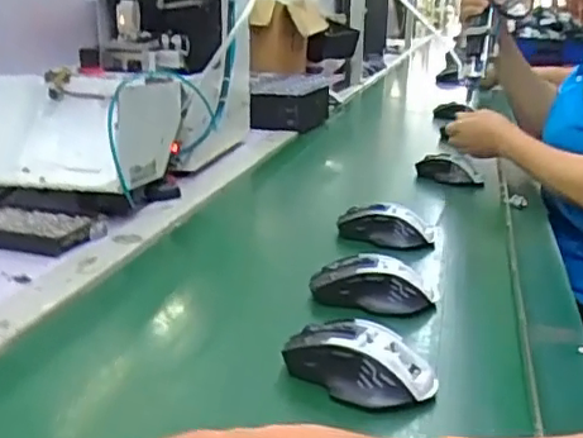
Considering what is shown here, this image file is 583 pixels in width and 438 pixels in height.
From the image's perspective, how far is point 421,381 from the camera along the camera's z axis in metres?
0.501

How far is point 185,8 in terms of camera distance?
1.200 meters

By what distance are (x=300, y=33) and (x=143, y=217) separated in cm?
102.9

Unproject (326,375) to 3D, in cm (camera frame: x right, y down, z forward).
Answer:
(2.5, 11.1, 51.0)

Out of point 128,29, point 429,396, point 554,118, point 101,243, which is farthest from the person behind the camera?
point 128,29

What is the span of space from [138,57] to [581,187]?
25.76 inches

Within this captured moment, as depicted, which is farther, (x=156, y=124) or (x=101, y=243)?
(x=156, y=124)

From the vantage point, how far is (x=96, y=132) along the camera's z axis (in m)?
1.030

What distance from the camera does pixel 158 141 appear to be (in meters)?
0.922

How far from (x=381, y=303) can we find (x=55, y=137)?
1.900ft

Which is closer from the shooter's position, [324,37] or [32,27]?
[32,27]

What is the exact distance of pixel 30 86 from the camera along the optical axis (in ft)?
3.333

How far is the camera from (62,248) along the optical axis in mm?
765

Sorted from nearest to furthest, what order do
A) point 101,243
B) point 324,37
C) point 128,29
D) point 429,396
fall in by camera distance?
point 429,396, point 101,243, point 128,29, point 324,37

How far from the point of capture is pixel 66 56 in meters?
1.159

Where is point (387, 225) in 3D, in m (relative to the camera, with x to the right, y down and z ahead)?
(0.110, 0.008, 0.814)

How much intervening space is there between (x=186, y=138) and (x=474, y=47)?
487 millimetres

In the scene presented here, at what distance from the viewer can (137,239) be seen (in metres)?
0.805

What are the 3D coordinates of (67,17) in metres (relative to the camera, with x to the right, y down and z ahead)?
(-0.353, -0.319, 1.151)

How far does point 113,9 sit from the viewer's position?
3.864 feet

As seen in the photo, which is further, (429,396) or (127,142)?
(127,142)

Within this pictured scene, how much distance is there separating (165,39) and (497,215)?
0.573 metres

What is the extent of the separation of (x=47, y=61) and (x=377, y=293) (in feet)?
2.474
